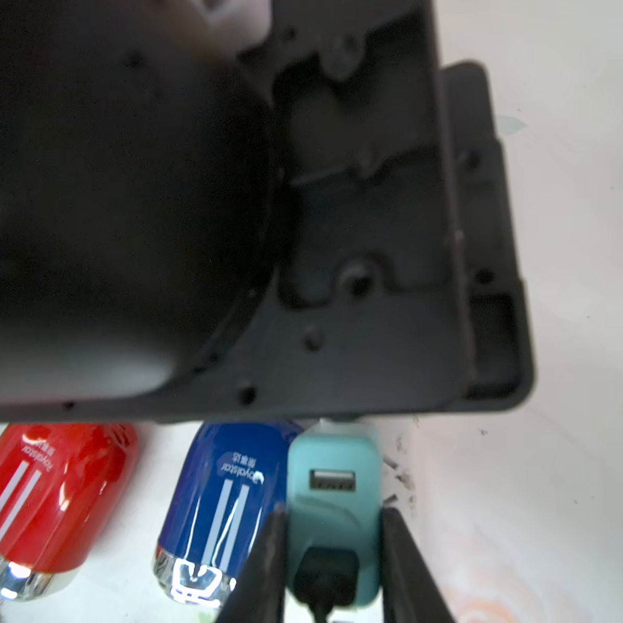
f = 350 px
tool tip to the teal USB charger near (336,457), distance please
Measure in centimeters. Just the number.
2.1

